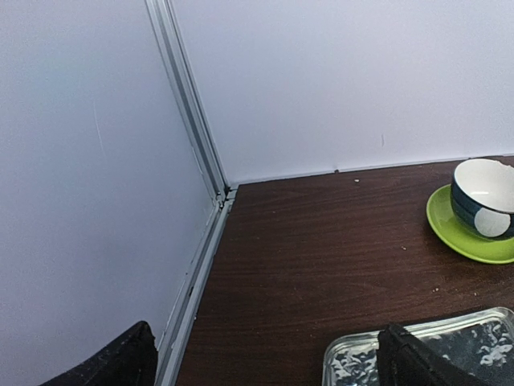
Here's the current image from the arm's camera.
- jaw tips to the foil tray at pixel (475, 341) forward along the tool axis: 4.0cm
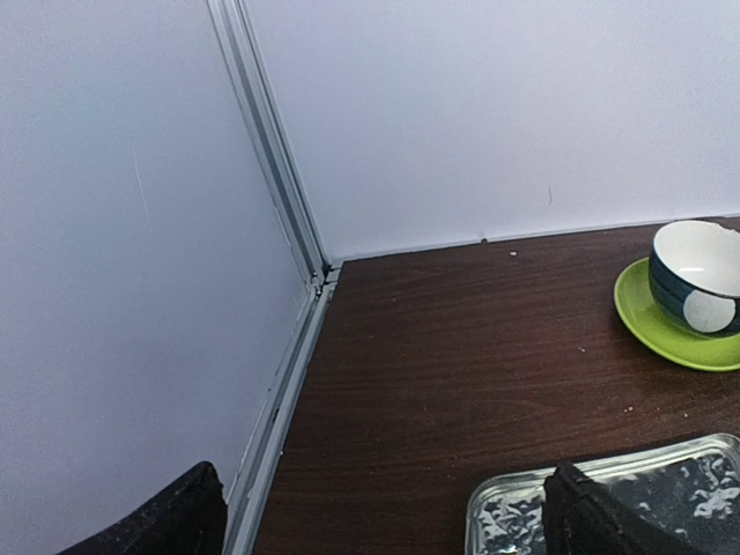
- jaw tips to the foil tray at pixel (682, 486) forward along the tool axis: 4.1cm
